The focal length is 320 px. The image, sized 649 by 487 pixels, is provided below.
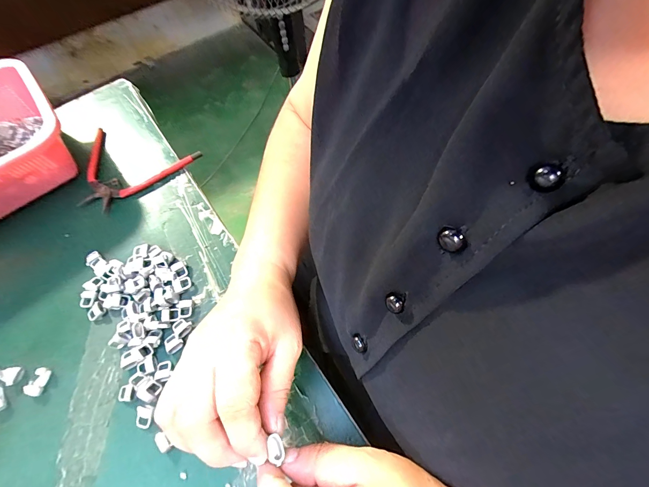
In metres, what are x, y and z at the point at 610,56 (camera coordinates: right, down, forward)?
(0.097, -0.063, 0.107)

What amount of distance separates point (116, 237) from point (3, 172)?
124 mm

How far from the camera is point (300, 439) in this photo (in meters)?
0.25

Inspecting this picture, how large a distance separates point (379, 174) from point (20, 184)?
16.23 inches

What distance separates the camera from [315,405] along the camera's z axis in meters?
0.26

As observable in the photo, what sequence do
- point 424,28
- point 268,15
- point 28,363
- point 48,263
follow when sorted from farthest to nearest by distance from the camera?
point 268,15 > point 48,263 > point 28,363 > point 424,28

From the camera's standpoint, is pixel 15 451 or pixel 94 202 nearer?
pixel 15 451

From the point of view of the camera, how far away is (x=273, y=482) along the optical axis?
0.548 feet

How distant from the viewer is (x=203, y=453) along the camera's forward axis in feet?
0.56

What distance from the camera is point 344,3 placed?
0.629ft

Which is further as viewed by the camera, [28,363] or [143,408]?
[28,363]

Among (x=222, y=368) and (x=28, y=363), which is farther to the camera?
(x=28, y=363)

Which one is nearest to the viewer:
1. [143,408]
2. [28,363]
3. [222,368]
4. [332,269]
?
[222,368]

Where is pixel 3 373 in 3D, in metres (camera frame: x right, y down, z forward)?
(-0.294, 0.119, 0.288)

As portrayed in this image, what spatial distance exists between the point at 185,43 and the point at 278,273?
2061mm

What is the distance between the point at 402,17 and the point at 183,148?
166.5 cm

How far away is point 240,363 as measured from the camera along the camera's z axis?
17.5 centimetres

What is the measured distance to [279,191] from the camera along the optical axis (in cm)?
28.8

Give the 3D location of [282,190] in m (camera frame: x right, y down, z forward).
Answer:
(-0.039, -0.049, 0.289)

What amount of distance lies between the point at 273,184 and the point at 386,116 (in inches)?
6.16

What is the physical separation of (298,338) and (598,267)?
0.538 ft

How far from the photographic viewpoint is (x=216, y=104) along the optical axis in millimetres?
1635

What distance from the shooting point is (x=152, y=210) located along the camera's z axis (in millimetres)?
372
